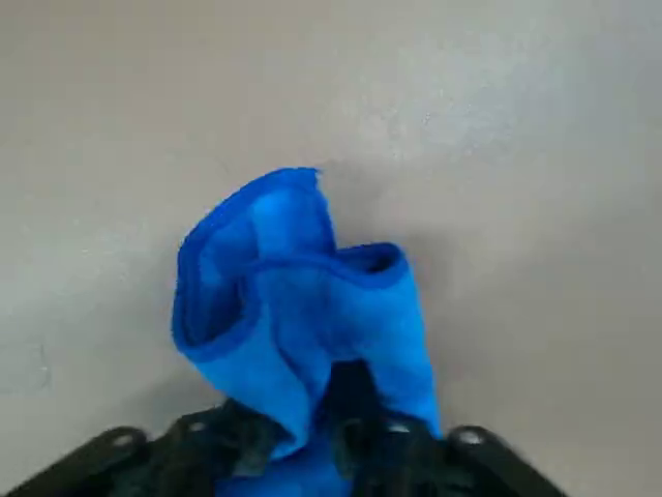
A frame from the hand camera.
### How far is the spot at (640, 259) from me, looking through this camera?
Roughly 15.9 cm.

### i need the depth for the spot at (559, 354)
16.5 cm or so.

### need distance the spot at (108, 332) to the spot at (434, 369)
About 14.1 cm.

